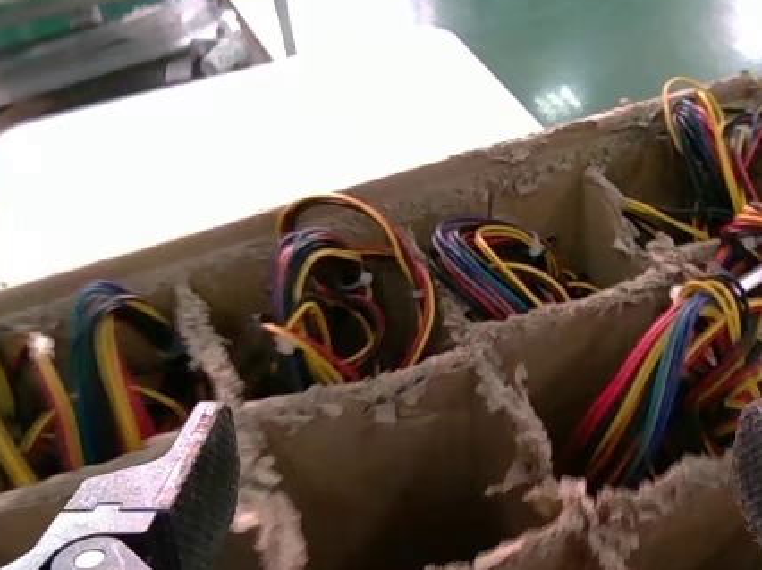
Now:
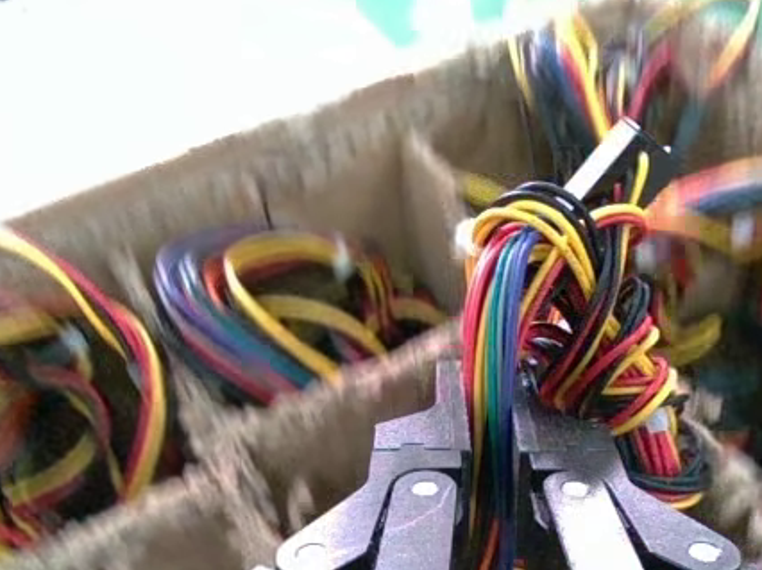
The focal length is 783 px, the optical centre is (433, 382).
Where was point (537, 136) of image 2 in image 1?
[680, 171]
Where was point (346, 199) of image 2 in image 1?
[542, 205]
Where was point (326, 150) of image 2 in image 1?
[533, 168]
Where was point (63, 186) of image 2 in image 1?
[371, 179]
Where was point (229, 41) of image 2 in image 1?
[404, 106]
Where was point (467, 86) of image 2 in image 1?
[632, 132]
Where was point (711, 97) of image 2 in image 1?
out of view
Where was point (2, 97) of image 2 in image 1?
[222, 140]
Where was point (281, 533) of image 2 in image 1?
[510, 386]
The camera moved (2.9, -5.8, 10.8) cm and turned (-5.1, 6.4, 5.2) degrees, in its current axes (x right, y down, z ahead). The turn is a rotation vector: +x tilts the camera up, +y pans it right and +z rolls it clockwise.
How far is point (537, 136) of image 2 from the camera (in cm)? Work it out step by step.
Same point in image 1: (680, 171)
Lens distortion: small
With the camera's turn undone = (680, 171) rotated by (5.1, -6.4, -5.2) degrees = (569, 83)
Disparity in y = 83 − 136 = -53 px
Pixels from centre = 83 − 382 = -299 px
Depth = (focal length × move down − pixels from centre × move ahead) ÷ disparity = (783 × (-5.8) − (-299) × 10.8) ÷ (-53) = (-4541.4 − (-3229.2)) ÷ (-53) = -1312.2 ÷ (-53) = 24.8 cm
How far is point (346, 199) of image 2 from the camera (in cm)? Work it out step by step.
Same point in image 1: (542, 205)
Lens distortion: small
With the camera's turn undone = (542, 205) rotated by (5.1, -6.4, -5.2) degrees = (436, 126)
Disparity in x = 436 − 346 = 90 px
Pixels from centre = 436 − 433 = 3 px
Depth = (focal length × move right − pixels from centre × move ahead) ÷ disparity = (783 × 2.9 − 3 × 10.8) ÷ 90 = (2270.7 − 32.4) ÷ 90 = 2238.3 ÷ 90 = 24.9 cm
